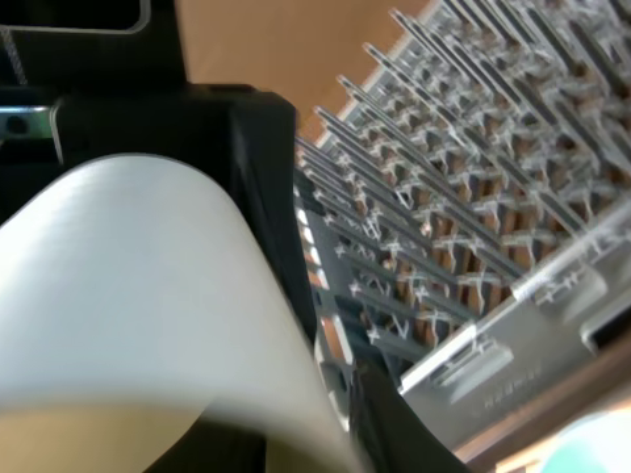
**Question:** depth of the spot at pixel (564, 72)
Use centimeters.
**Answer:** 40 centimeters

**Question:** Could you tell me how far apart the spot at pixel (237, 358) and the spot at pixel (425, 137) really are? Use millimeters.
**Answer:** 493 millimeters

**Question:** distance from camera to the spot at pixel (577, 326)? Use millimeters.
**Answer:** 275 millimeters

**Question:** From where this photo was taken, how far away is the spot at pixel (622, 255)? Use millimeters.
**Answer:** 248 millimeters

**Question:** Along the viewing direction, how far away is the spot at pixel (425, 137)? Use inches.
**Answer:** 20 inches

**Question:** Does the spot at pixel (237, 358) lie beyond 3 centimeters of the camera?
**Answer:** Yep

